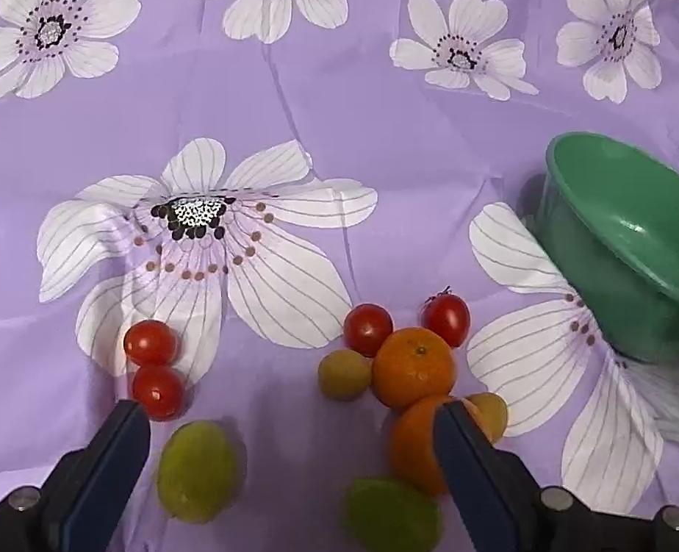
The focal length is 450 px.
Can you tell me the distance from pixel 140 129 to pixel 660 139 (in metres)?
0.777

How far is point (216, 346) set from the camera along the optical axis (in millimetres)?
237

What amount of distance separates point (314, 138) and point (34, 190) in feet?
0.819

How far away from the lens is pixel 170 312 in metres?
0.246

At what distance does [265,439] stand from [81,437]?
0.086 meters

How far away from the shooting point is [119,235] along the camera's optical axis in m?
0.251

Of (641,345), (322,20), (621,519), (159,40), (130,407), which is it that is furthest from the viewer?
(322,20)

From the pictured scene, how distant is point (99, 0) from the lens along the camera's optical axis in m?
0.446

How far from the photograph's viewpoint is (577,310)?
24.5 centimetres

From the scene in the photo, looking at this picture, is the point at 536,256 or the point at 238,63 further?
the point at 238,63

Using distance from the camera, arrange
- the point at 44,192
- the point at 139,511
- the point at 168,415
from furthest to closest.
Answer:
the point at 44,192 > the point at 168,415 > the point at 139,511

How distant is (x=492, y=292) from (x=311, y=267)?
0.116m

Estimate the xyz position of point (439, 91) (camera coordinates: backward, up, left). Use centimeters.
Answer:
(-50.1, 22.0, -12.2)

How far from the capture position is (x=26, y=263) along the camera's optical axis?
0.251 metres

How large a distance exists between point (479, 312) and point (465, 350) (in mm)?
29

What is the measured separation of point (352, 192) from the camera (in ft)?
0.977

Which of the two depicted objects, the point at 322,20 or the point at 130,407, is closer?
the point at 130,407

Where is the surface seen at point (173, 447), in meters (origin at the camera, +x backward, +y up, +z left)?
(-0.166, -0.070, 0.067)

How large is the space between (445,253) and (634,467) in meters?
0.180

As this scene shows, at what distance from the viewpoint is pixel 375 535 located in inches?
6.19

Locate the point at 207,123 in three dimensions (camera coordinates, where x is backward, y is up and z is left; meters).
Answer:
(-0.391, 0.143, 0.121)

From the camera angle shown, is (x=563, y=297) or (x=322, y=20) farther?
(x=322, y=20)

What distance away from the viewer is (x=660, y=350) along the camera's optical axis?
0.231m
